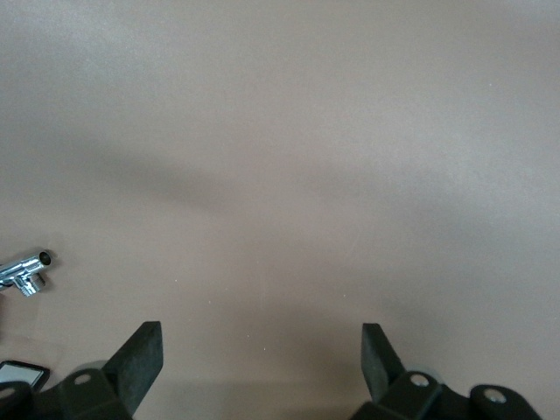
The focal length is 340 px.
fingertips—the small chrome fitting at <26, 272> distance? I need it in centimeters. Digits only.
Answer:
28.8
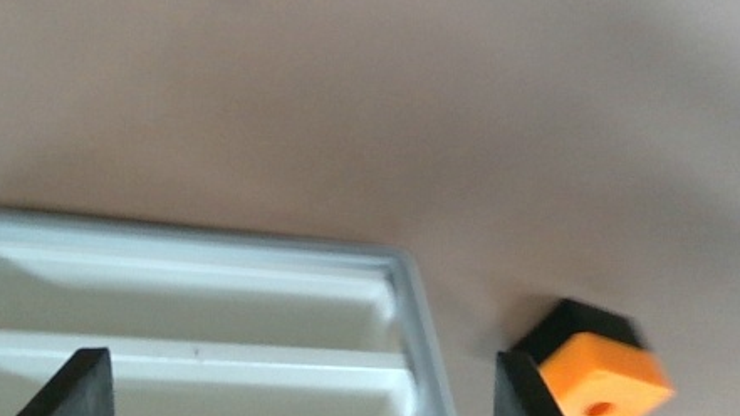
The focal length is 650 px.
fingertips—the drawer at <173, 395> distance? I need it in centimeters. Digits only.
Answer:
22.5
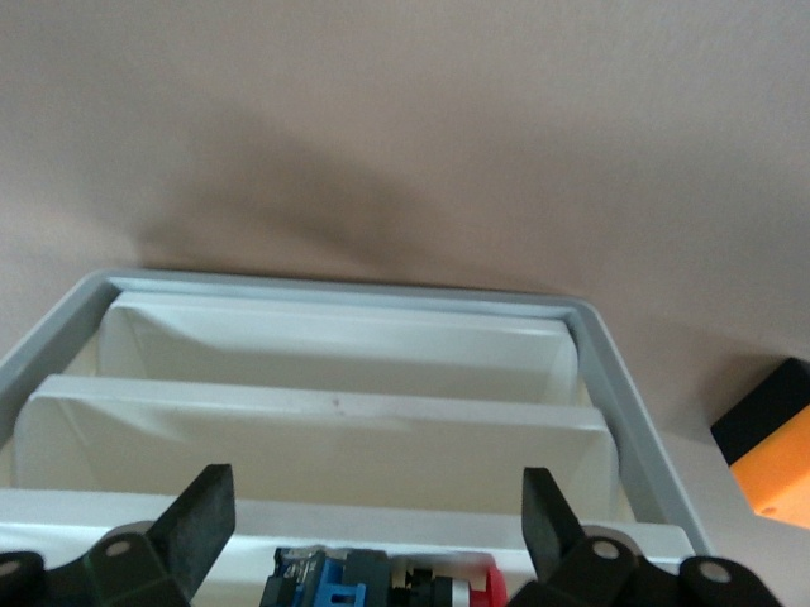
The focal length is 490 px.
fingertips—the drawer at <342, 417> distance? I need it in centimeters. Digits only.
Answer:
5.5
